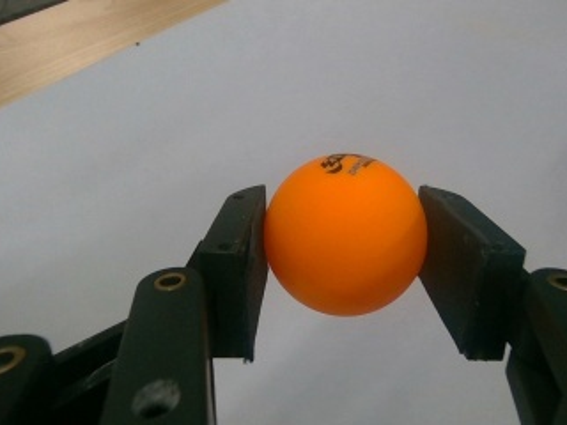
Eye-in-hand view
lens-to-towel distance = no towel visible
